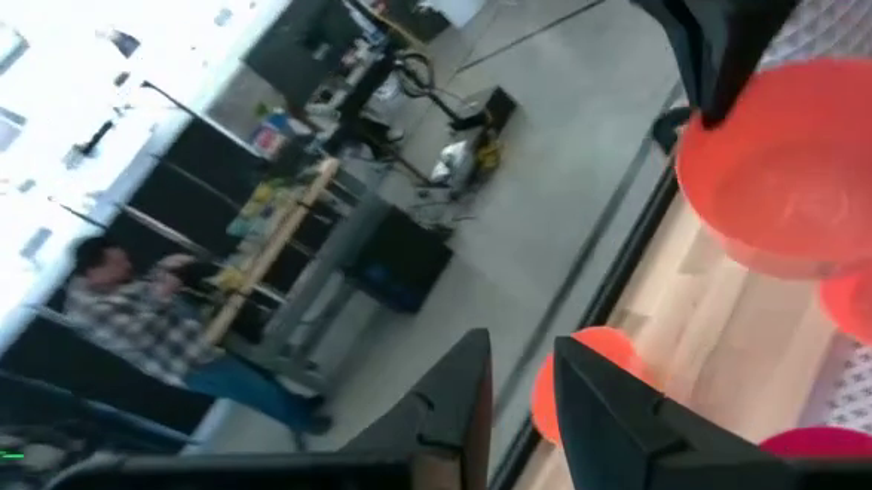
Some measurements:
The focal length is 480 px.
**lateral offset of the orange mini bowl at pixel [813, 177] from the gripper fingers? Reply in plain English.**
Roughly 16.7 centimeters right.

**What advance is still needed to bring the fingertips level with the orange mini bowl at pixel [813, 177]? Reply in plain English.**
That'd be 16.0 centimeters.

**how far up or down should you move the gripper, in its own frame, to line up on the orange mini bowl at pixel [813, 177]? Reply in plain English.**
About 1.6 centimeters up.

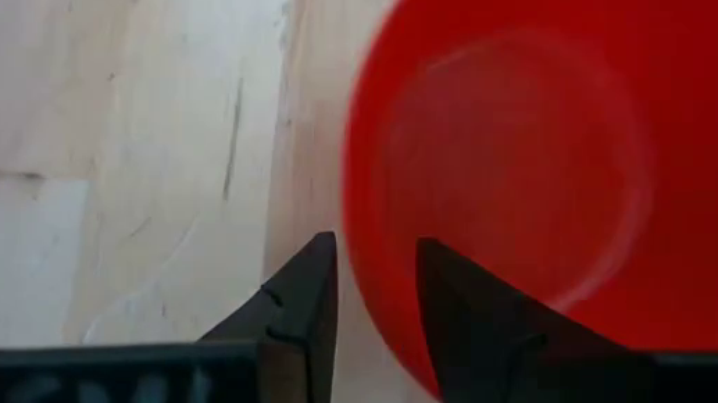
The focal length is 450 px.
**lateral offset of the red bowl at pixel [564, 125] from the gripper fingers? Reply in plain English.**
Roughly 6.0 centimeters right.

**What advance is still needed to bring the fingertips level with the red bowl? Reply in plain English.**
That'd be 4.2 centimeters.

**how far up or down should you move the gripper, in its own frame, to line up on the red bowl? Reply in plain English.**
About 2.2 centimeters up.

